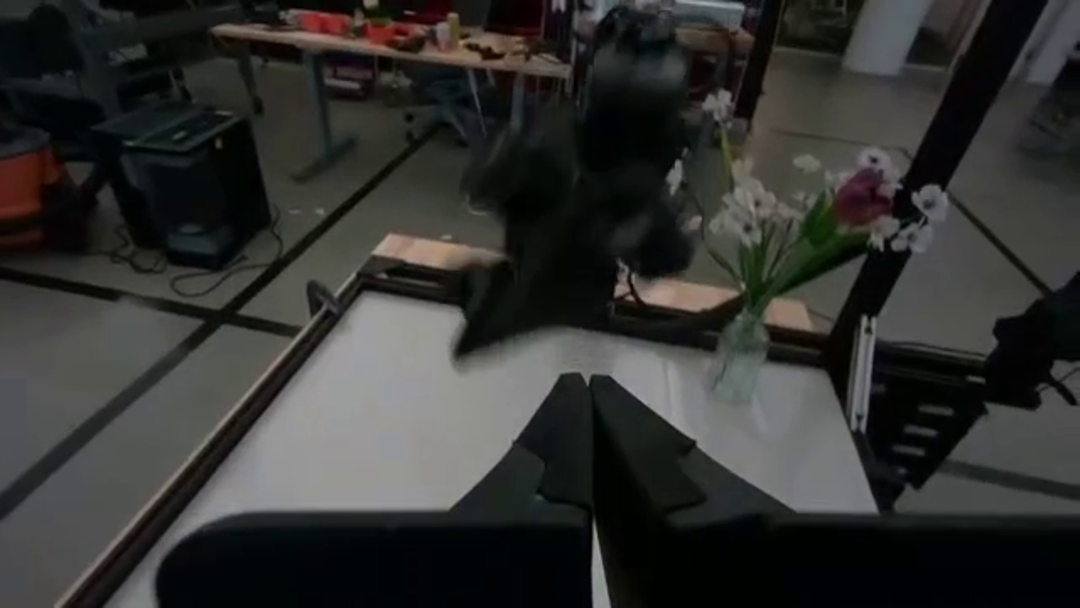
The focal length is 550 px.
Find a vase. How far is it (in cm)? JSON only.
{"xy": [745, 338], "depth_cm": 70.0}
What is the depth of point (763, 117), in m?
4.359
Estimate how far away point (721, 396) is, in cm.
74.3
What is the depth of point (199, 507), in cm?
55.2
